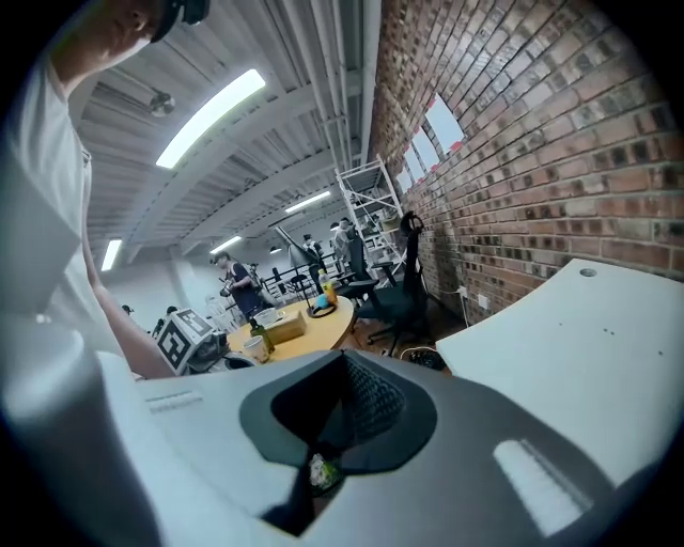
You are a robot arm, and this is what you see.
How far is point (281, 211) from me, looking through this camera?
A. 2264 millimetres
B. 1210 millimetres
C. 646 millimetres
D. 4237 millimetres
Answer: D.
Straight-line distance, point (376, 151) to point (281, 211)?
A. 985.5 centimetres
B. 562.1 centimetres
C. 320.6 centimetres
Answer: C.
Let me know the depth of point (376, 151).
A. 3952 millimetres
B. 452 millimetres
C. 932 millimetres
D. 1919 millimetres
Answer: D.
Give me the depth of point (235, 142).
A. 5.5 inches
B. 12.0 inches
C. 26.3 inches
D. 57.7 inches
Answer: D.
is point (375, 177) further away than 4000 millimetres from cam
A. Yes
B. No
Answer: B.
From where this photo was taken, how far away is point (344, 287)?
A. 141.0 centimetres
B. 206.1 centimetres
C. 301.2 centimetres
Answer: B.
